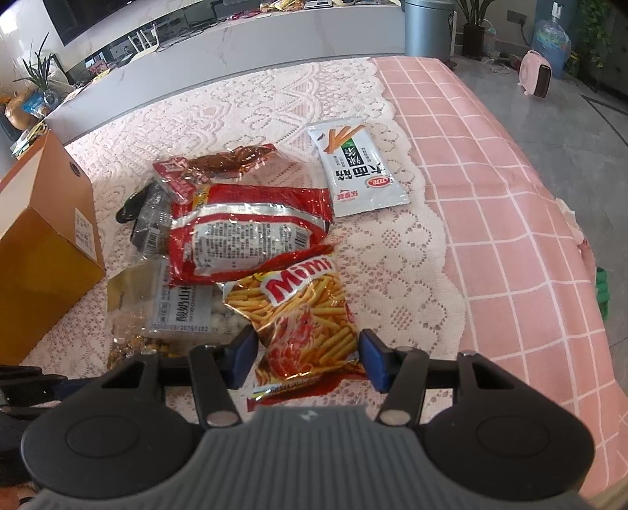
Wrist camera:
Given the spot at pixel (407, 91) and the spot at pixel (268, 323), the farther one from the lens is the spot at pixel (407, 91).
From the viewpoint of this photo, the spot at pixel (480, 91) is 0.994 m away.
The distance from the spot at pixel (272, 312) to the spot at pixel (346, 336) is 0.035 m.
The spot at pixel (109, 162) sits 0.356 m from the camera.
The actual distance between the spot at pixel (268, 323) and the spot at pixel (109, 162) is close to 0.411 m.
